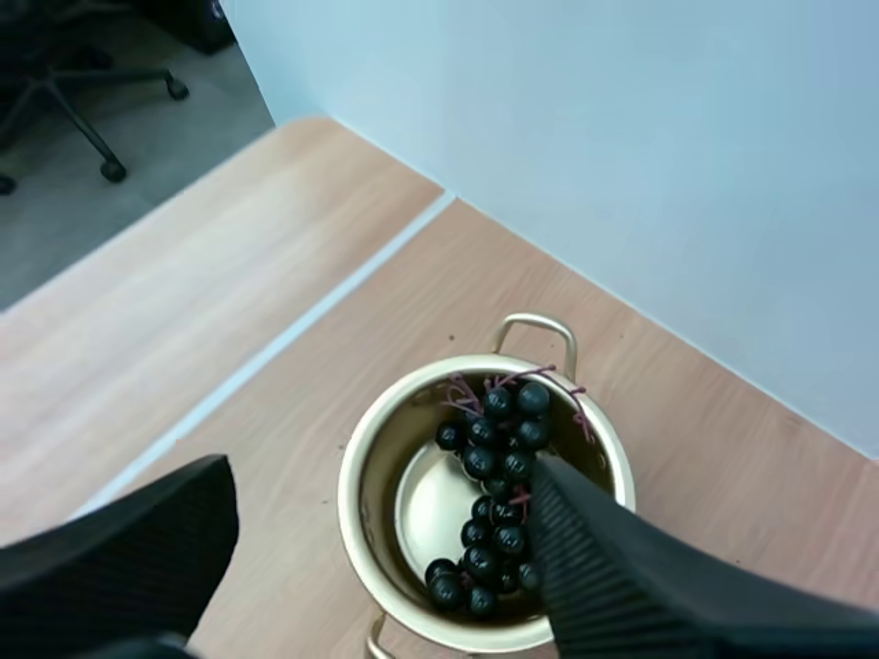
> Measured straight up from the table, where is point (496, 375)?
It's 3 in up.
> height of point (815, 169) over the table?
It's 7 in up.
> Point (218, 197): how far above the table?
Its height is 0 in.
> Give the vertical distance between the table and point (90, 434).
Its height is 0 in.
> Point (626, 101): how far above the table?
It's 7 in up.
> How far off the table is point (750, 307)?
Its height is 3 in.
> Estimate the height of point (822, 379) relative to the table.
It's 2 in up.
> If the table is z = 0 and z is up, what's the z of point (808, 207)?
It's 6 in up.
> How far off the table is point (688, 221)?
It's 4 in up.
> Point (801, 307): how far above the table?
It's 4 in up.
